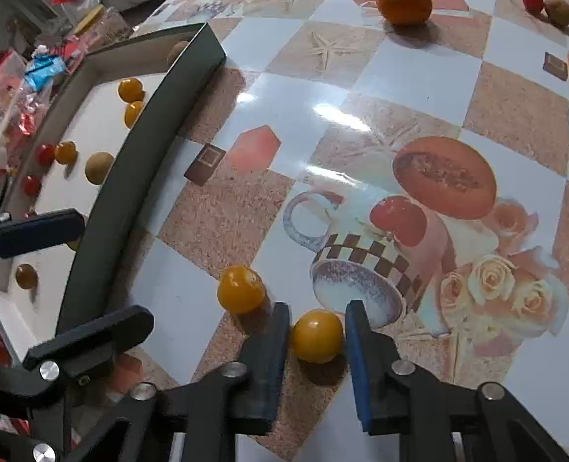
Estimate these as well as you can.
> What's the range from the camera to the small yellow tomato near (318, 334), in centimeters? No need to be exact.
Depth: 11 cm.
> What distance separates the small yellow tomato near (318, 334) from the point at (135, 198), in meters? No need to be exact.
It's about 0.14 m.
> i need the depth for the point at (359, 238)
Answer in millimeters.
I'd say 132 mm.
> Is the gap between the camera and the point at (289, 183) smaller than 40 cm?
Yes.
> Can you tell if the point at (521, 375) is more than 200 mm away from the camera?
No.
